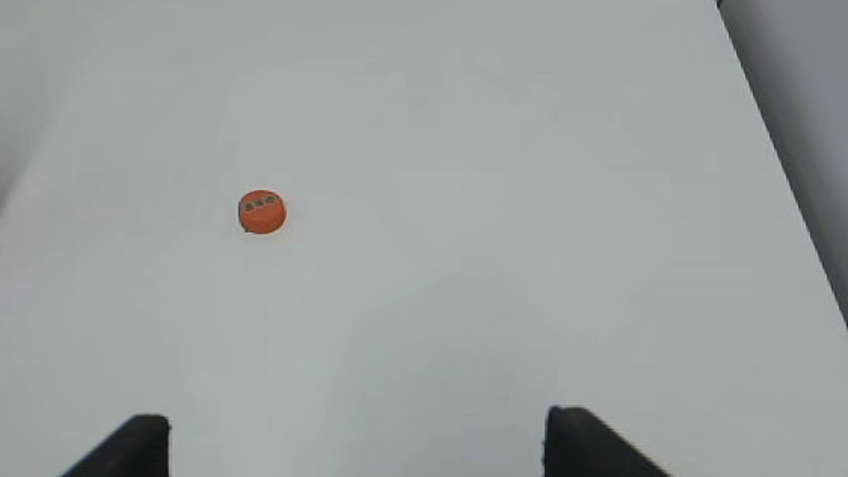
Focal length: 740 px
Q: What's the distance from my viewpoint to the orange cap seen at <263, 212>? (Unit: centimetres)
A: The camera sees the orange cap seen at <263, 212> at a depth of 47.2 cm.
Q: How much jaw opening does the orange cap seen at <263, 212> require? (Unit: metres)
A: The orange cap seen at <263, 212> is roughly 0.030 m across.
